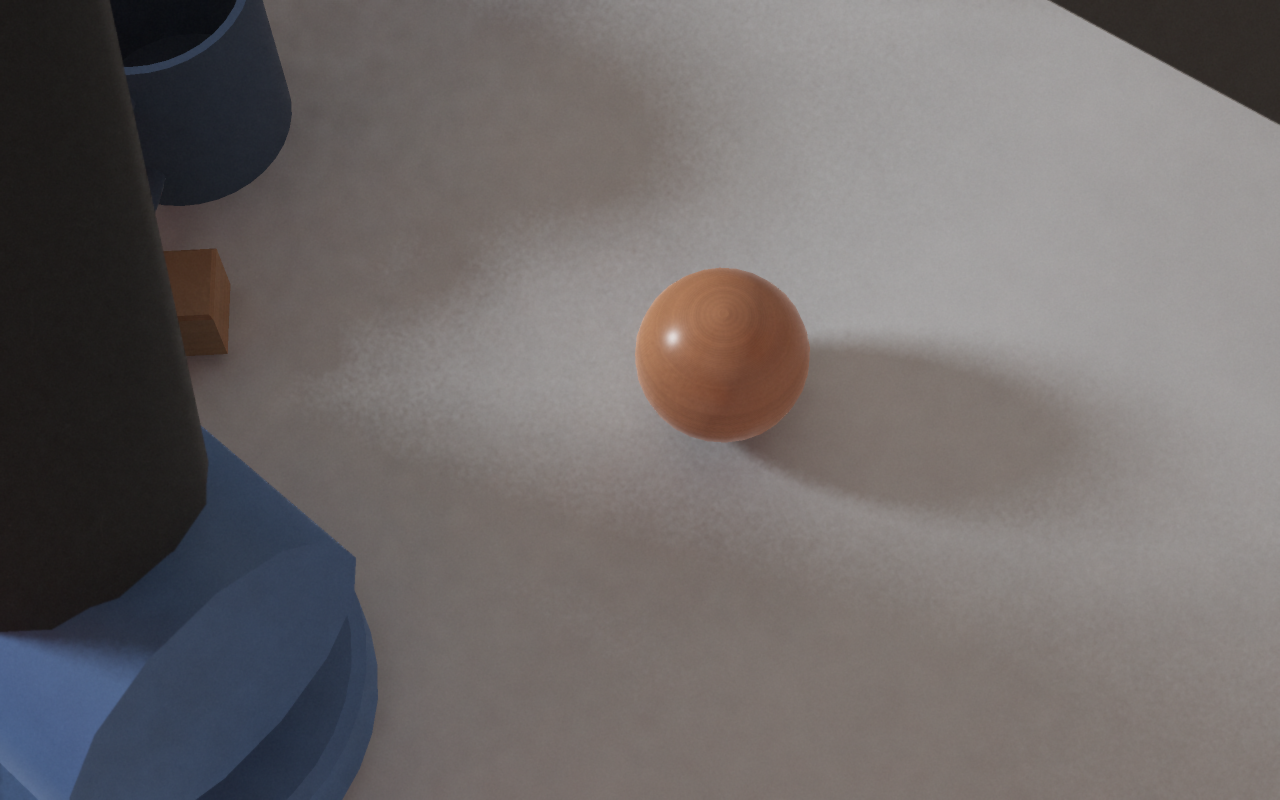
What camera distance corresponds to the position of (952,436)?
701mm

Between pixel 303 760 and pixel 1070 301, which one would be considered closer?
pixel 303 760

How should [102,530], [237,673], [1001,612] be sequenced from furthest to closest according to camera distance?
[1001,612]
[237,673]
[102,530]

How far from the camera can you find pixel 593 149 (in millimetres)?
753

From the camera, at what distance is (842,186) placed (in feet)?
2.44

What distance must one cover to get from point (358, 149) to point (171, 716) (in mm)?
282

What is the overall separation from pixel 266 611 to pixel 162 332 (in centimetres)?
10.7

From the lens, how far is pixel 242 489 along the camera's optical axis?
0.54 meters

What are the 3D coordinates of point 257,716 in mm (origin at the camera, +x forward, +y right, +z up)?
(576, -105, -87)

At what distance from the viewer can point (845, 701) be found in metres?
0.66

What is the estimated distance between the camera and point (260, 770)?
24.32 inches

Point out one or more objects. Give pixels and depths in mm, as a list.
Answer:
- mug (202, 94): 693 mm

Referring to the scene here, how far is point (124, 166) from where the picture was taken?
40.6 cm

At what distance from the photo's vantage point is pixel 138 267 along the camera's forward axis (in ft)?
1.41

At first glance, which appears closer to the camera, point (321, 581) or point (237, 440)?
point (321, 581)

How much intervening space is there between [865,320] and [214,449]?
258 mm

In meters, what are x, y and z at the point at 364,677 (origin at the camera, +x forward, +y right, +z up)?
(0.634, -0.083, -0.084)

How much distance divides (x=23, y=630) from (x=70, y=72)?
0.612 ft
